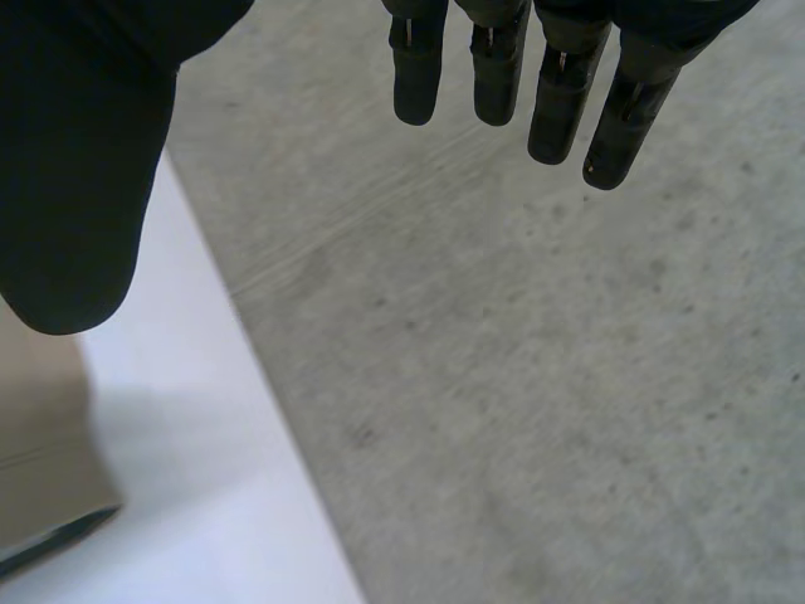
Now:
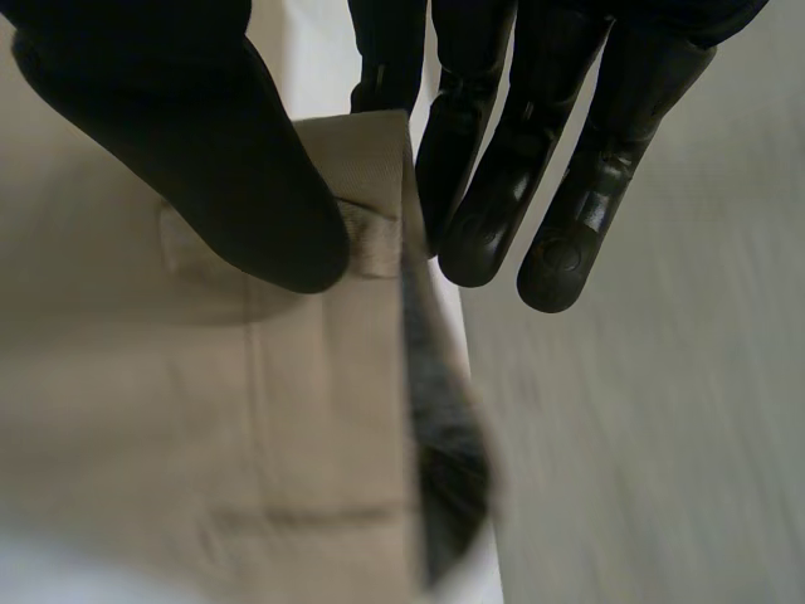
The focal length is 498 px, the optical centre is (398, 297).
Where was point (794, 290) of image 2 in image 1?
[588, 248]
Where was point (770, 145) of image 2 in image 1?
[521, 111]
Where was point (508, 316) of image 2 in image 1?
[318, 363]
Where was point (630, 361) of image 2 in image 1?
[462, 373]
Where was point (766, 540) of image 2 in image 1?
[647, 517]
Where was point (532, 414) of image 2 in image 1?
[378, 469]
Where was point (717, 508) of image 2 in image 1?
[594, 503]
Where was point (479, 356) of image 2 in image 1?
[299, 421]
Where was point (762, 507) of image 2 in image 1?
[633, 484]
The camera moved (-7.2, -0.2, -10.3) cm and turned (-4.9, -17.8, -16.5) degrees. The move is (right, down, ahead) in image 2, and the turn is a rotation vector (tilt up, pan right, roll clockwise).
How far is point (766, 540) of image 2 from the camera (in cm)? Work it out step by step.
Same point in image 1: (647, 517)
Lens distortion: small
With the camera's turn undone = (647, 517) rotated by (4.9, 17.8, 16.5) degrees = (775, 603)
Disparity in y = 603 − 540 = 63 px
Pixels from centre = 603 − 297 = 306 px
Depth = (focal length × move down − pixels from centre × move ahead) ÷ disparity = (498 × (-0.2) − 306 × (-10.3)) ÷ 63 = (-99.6 − (-3151.8)) ÷ 63 = 3052.2 ÷ 63 = 48.4 cm
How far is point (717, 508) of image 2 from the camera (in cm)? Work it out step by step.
Same point in image 1: (594, 503)
Lens distortion: small
With the camera's turn undone = (594, 503) rotated by (4.9, 17.8, 16.5) degrees = (713, 561)
Disparity in y = 561 − 508 = 53 px
Pixels from centre = 561 − 297 = 264 px
Depth = (focal length × move down − pixels from centre × move ahead) ÷ disparity = (498 × (-0.2) − 264 × (-10.3)) ÷ 53 = (-99.6 − (-2719.2)) ÷ 53 = 2619.6 ÷ 53 = 49.4 cm
